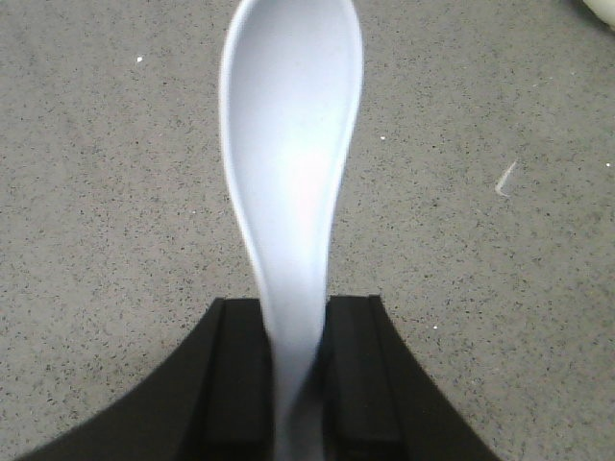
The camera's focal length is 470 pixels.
* **the surface at (586, 109) depth:** 48.7 cm.
* **the surface at (407, 418) distance from the surface at (593, 311):** 37.8 cm.
* **excess range of the surface at (184, 100) relative to the surface at (543, 362):** 12.7 cm.
* **the surface at (119, 418) observed depth:** 7.0 cm.
* **greater camera distance (the surface at (544, 346), the surface at (407, 418)):** The surface at (544, 346).
